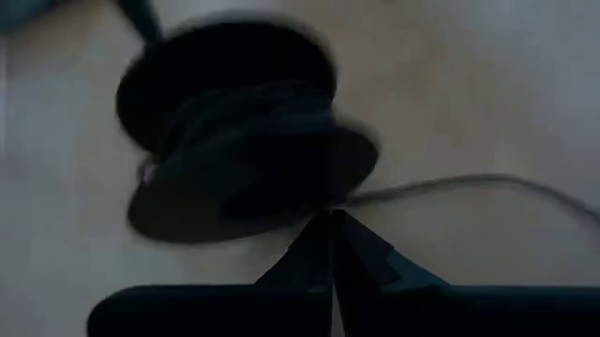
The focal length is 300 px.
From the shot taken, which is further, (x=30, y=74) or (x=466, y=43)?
(x=30, y=74)

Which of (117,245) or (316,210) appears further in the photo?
(117,245)

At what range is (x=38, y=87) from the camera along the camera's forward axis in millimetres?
184

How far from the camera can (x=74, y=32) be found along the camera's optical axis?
196 mm

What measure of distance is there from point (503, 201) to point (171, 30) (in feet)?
0.61

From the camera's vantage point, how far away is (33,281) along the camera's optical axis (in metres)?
0.14

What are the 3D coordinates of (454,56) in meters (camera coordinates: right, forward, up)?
(0.065, 0.130, 0.048)

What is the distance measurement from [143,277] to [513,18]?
191mm

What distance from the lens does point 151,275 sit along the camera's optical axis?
12.5cm

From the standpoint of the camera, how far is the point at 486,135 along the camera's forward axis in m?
0.12

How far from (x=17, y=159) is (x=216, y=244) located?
13.4 cm

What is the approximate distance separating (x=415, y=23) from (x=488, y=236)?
0.10m

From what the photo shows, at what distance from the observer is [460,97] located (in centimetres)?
12.3

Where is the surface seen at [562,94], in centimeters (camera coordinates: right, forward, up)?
(9.8, 11.5, 2.9)

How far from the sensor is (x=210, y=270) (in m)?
0.12

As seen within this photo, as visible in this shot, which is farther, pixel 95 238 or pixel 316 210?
pixel 95 238

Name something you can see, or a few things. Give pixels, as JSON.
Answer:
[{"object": "loose wire", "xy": [361, 196]}]

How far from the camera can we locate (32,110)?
0.584 feet
